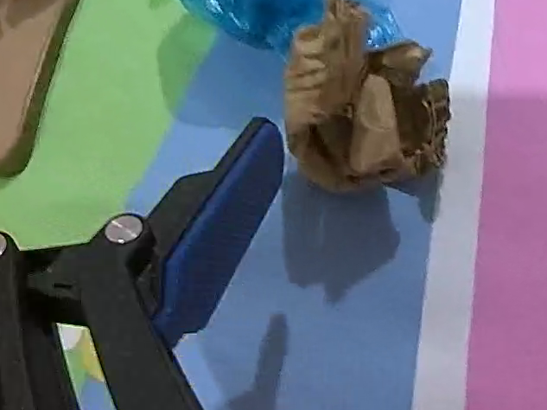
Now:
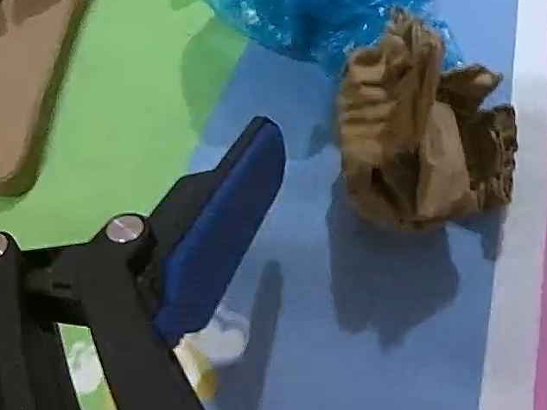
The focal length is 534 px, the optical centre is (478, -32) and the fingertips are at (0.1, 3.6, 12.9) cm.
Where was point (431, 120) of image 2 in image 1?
[366, 88]
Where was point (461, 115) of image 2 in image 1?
[394, 84]
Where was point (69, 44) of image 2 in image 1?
[58, 43]
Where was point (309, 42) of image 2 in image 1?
[266, 28]
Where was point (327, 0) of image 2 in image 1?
out of view
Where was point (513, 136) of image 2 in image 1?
[446, 107]
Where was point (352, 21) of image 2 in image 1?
[302, 7]
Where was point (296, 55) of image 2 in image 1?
[258, 43]
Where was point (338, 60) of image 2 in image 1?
[289, 41]
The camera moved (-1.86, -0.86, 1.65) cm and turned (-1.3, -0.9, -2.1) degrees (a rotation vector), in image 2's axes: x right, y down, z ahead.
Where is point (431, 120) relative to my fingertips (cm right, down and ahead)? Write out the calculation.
Same point in image 1: (366, 88)
Lens distortion: small
With the camera's turn undone = (366, 88) rotated by (1.3, 0.9, 2.1) degrees = (371, 71)
Shift in x = 371 - 431 = -60 px
Pixels from centre = 371 - 478 = -107 px
Depth = (focal length * move right - pixels from centre * move ahead) / shift = (534 * (-1.86) - (-107) * 1.65) / (-60) = (-993.24 - (-176.55)) / (-60) = -816.69 / (-60) = 13.6 cm
Right of the camera = (x - centre x) * depth / focal length = (431 - 478) * 13.6 / 534 = -1.2 cm
Down from the camera = (y - centre y) * depth / focal length = (120 - (-32)) * 13.6 / 534 = 3.9 cm
Offset = (right, down, depth) - fingertips = (-1.2, 3.9, 13.6) - (0.1, 3.6, 12.9) = (-1.3, 0.3, 0.7) cm
If I closed now, would that point be between the fingertips? maybe
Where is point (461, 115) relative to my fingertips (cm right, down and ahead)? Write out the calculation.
Same point in image 1: (394, 84)
Lens distortion: small
With the camera's turn undone = (394, 84) rotated by (1.3, 0.9, 2.1) degrees = (399, 68)
Shift in x = 399 - 461 = -62 px
Pixels from centre = 399 - 478 = -79 px
Depth = (focal length * move right - pixels from centre * move ahead) / shift = (534 * (-1.86) - (-79) * 1.65) / (-62) = (-993.24 - (-130.35)) / (-62) = -862.89 / (-62) = 13.9 cm
Right of the camera = (x - centre x) * depth / focal length = (461 - 478) * 13.9 / 534 = -0.4 cm
Down from the camera = (y - centre y) * depth / focal length = (115 - (-32)) * 13.9 / 534 = 3.8 cm
Offset = (right, down, depth) - fingertips = (-0.4, 3.8, 13.9) - (0.1, 3.6, 12.9) = (-0.5, 0.2, 1.0) cm
If I closed now, would that point be between the fingertips? maybe
